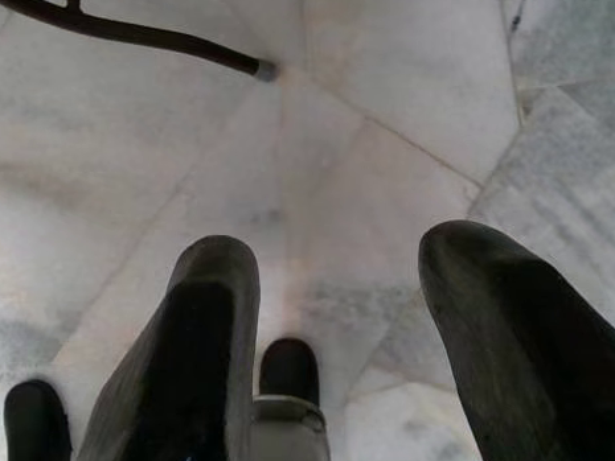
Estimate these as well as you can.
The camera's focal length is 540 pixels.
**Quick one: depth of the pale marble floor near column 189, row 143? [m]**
0.674

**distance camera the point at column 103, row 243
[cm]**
66.2

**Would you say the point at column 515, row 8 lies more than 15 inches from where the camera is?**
yes

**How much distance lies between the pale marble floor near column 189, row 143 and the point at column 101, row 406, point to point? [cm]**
62.7

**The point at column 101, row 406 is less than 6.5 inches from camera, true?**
yes

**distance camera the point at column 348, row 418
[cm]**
64.4

